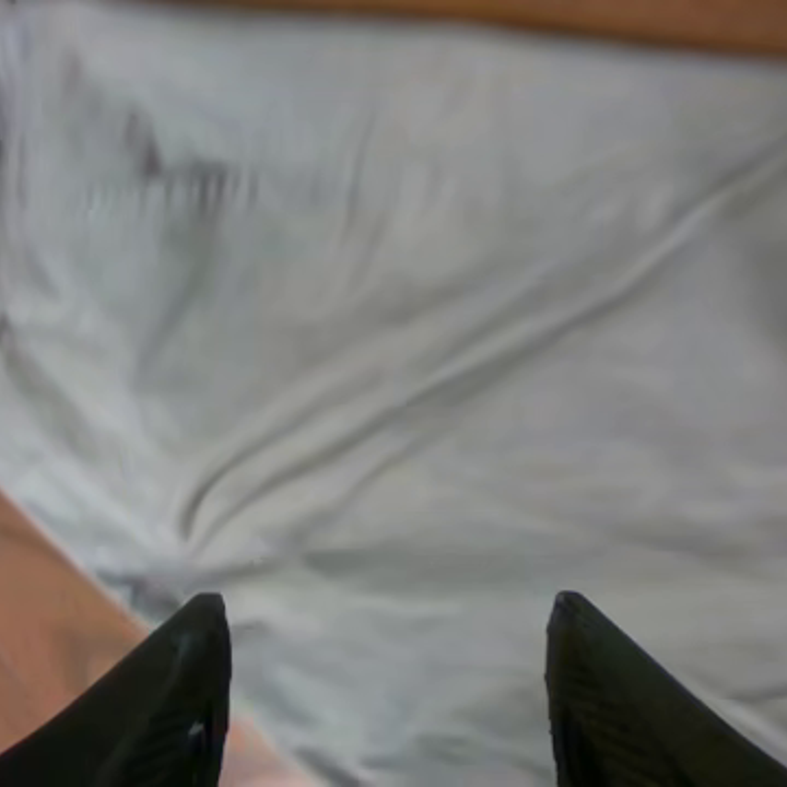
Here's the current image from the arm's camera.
[request] Exercise: find the lateral displacement from the fingertips to the cloth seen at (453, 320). Report lengths in centimetres. Round it. Don't use digits.
[reply] Two centimetres right.
[request] find the forward offset of the cloth from the fingertips along the tool axis
Report lengths in centimetres. Round it. Don't use digits.
[reply] Eighteen centimetres.
